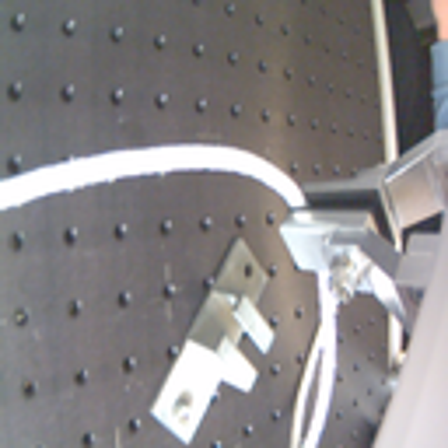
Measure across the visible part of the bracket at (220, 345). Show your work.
Real span ≈ 3.8 cm
Edges: (189, 330), (251, 361)
Span in the image = √((251 - 189)² + (361 - 330)²) = 69 px
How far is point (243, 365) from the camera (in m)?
0.189
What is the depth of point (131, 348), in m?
0.182
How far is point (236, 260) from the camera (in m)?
0.221
